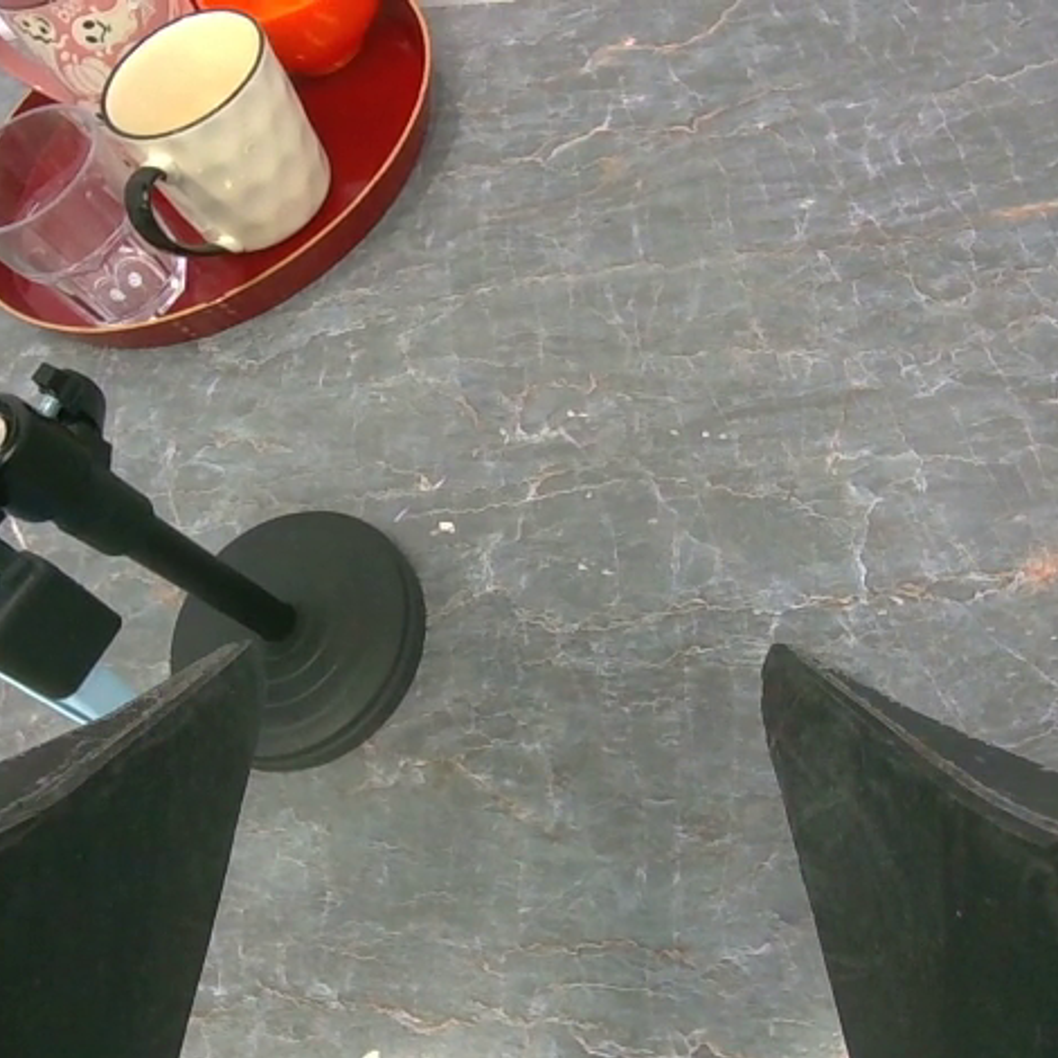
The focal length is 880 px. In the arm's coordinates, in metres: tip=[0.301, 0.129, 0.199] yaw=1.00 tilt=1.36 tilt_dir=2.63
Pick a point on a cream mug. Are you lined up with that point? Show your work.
Cream mug: at (203, 106)
Spot straight below the gripper: (651, 841)
Gap right in the picture ≈ -0.184 m
Gap up in the picture ≈ 0.342 m
Picture right, in the arm's axes = (cos(yaw), sin(yaw)) = (cos(1.00), sin(1.00)) = (0.540, 0.841)
Picture up, in the arm's axes = (-sin(yaw), cos(yaw)) = (-0.841, 0.540)
Move = gap right × picture right + gap up × picture up = -0.184 × (0.540, 0.841) + 0.342 × (-0.841, 0.540) = (-0.387, 0.030) m
Goal = tip + move = (0.301, 0.129) + (-0.387, 0.030) = (-0.086, 0.159) m
Distance to move = √((-0.387)² + 0.030²) = 0.388 m
Lined up (within 0.02 m)? 0.388 ≥ 0.02, so no
